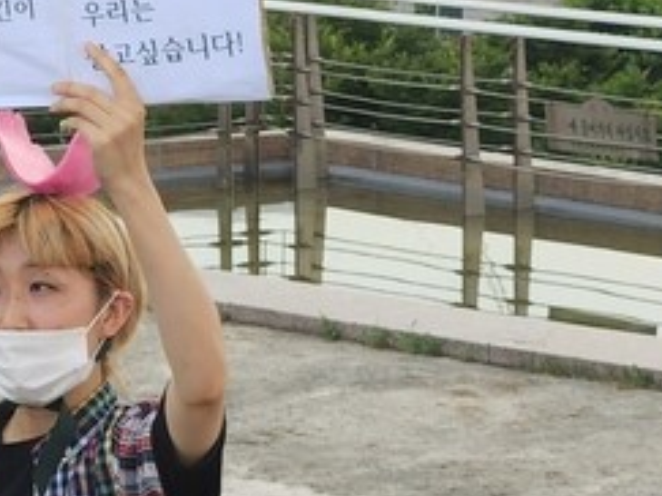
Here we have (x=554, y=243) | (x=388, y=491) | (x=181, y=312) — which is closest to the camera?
(x=181, y=312)

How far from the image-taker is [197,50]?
474 centimetres

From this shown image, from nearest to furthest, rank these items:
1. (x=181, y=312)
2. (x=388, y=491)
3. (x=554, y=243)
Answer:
(x=181, y=312), (x=388, y=491), (x=554, y=243)

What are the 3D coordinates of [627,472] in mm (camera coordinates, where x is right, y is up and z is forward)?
(730, -552, 8728)

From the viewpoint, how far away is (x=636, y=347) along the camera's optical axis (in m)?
9.86

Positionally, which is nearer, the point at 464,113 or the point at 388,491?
the point at 388,491

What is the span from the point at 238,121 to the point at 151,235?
34.6 ft

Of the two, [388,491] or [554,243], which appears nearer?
[388,491]

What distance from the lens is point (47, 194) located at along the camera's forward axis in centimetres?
426

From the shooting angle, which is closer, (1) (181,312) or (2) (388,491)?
(1) (181,312)

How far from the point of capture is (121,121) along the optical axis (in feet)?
14.3

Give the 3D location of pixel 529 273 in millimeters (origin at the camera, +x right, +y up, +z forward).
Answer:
(719, -93, 12796)

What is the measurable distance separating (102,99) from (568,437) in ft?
15.8

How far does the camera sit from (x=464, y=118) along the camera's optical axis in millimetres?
13408

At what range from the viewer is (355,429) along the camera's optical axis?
30.3ft

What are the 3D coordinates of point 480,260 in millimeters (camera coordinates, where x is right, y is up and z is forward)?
(551, -45, 12998)

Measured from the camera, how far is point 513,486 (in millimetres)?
8630

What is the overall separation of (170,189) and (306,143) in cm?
75

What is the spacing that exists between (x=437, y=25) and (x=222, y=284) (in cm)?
322

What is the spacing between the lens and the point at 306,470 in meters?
8.82

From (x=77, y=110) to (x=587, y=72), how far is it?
162ft

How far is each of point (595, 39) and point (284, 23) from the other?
36.2ft

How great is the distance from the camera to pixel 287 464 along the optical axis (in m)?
8.88
